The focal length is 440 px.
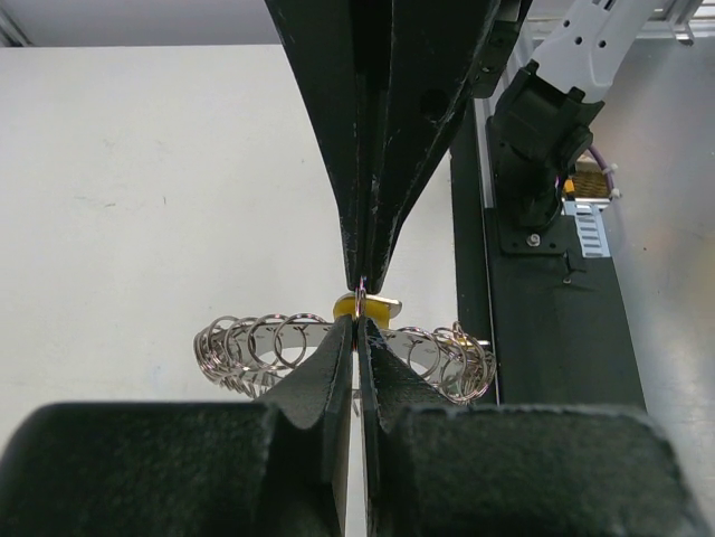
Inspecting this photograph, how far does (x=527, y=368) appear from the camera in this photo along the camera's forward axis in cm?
41.8

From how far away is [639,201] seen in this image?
495 mm

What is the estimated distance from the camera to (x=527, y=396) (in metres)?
0.407

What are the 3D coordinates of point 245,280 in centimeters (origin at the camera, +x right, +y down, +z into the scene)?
(-12.5, 0.5, 47.9)

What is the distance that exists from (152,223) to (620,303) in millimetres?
524

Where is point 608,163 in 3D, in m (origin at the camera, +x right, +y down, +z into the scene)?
(0.298, -0.133, 0.521)

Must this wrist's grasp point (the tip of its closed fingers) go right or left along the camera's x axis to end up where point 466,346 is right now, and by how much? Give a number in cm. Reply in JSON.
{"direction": "right", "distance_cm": 4.9}

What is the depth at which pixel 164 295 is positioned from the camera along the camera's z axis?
0.475 m

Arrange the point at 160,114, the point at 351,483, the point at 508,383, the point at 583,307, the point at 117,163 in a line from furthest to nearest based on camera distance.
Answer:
1. the point at 160,114
2. the point at 117,163
3. the point at 583,307
4. the point at 508,383
5. the point at 351,483

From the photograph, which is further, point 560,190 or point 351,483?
point 560,190

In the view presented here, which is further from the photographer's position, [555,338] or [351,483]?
[555,338]

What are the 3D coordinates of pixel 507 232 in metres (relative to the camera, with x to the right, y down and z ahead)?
(0.162, -0.047, 0.478)

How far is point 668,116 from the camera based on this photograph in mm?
548

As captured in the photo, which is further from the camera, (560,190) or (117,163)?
(117,163)

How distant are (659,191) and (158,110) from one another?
64.6cm

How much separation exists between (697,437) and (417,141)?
0.427 m

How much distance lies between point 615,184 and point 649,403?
0.250m

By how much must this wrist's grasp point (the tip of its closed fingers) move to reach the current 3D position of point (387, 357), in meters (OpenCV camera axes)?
(0.008, 0.002, -0.044)

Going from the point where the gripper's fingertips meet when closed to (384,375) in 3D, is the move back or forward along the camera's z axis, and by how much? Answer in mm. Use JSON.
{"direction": "back", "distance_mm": 56}

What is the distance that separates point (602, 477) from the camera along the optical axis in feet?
0.100

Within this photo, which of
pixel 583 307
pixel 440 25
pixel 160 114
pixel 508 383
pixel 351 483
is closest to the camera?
pixel 440 25

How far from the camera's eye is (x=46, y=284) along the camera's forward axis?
48.7 centimetres

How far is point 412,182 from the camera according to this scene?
13.3 cm

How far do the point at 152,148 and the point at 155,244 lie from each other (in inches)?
5.96

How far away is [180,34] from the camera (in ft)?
2.254

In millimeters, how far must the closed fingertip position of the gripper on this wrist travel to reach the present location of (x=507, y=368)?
314
